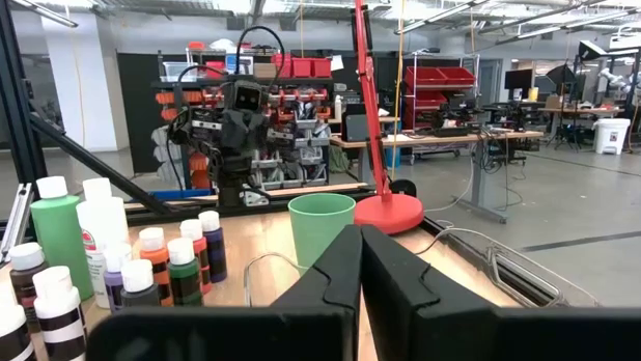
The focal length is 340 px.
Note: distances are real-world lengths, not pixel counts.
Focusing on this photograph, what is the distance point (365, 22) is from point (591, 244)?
109.50 inches

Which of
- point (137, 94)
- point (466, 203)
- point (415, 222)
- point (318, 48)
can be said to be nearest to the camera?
point (415, 222)

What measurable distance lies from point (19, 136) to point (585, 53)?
589.9cm

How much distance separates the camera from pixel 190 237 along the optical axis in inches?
17.28

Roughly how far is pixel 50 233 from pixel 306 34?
16.928ft

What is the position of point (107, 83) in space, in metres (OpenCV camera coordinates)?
(-2.998, -1.365, 4.770)

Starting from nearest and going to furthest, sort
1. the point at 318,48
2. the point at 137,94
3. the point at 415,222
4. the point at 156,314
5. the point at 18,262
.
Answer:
the point at 156,314
the point at 18,262
the point at 415,222
the point at 137,94
the point at 318,48

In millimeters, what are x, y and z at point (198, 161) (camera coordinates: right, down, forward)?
(-965, -152, 2692)

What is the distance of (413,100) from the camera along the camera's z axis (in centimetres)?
454.9

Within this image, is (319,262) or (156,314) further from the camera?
(319,262)

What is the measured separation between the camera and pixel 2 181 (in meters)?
3.512

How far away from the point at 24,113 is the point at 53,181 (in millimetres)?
304

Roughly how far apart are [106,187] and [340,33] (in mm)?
5216

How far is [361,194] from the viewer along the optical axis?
836mm

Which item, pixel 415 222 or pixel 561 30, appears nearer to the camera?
pixel 415 222

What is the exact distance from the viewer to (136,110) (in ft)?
12.633

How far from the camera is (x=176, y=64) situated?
2.642 metres

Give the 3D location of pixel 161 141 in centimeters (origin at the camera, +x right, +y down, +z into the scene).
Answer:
(-123.3, -30.1, 263.0)

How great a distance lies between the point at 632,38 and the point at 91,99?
7.877m

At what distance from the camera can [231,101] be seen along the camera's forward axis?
0.607 metres

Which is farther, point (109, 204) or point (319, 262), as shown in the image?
point (109, 204)

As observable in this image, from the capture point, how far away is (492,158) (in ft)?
10.042

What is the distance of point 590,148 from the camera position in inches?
210.69
